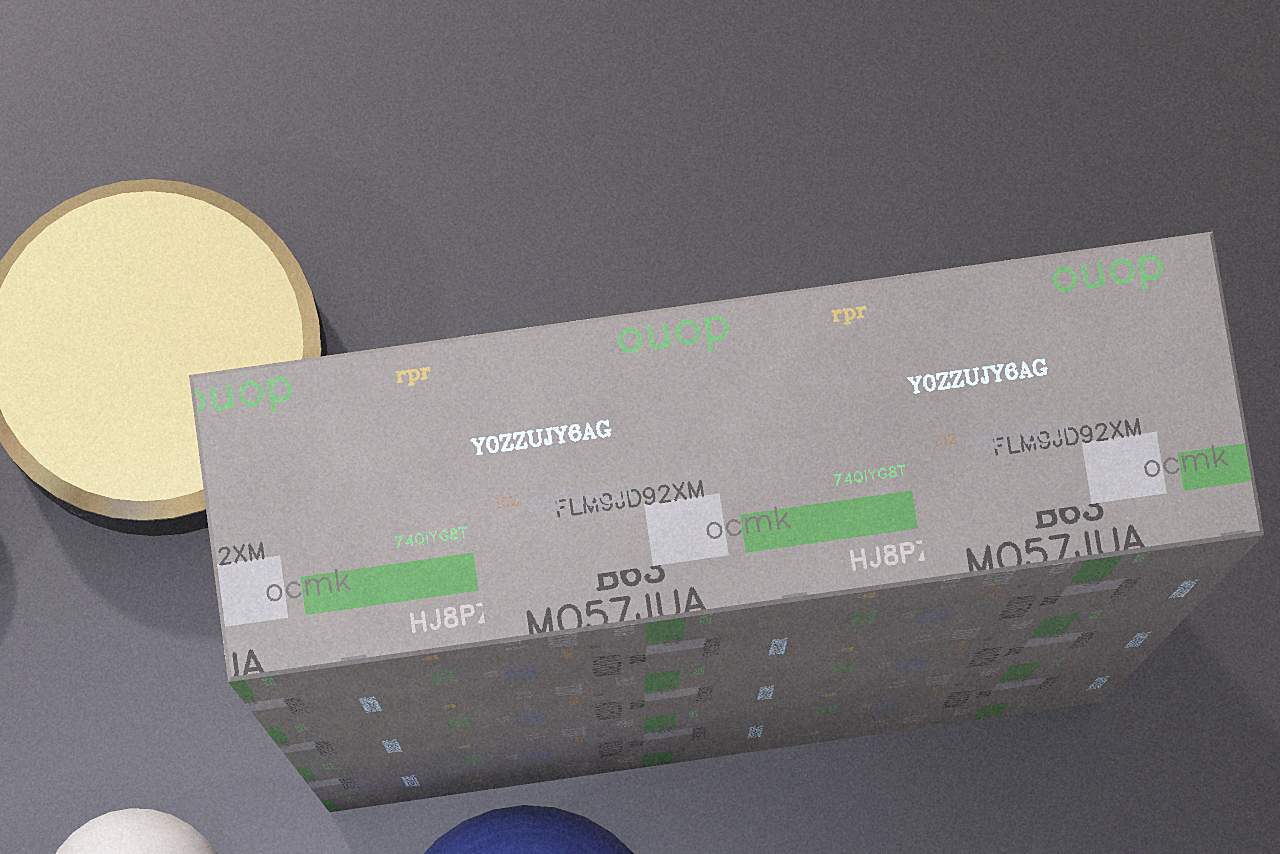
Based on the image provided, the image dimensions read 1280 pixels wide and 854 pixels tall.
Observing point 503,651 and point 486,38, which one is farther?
point 486,38

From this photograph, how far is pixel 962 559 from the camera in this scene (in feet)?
2.693

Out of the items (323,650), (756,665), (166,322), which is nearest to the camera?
(323,650)

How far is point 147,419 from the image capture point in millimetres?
1075

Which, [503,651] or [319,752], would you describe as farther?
[319,752]

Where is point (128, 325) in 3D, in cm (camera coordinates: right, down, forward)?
(-12.5, -2.5, 107.9)

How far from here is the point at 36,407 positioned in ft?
3.529

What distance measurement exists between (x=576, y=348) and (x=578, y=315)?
28.9 centimetres

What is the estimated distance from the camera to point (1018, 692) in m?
1.045

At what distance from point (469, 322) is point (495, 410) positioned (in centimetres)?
29.1

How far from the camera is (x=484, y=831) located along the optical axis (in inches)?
40.99

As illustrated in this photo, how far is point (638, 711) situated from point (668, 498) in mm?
153

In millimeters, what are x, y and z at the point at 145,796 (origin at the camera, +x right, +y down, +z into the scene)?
(-122, 91, 1095)

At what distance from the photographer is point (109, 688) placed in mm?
1099

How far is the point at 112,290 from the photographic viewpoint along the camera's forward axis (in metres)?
1.081

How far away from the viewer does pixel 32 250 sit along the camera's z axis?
3.551ft

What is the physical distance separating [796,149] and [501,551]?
0.323m
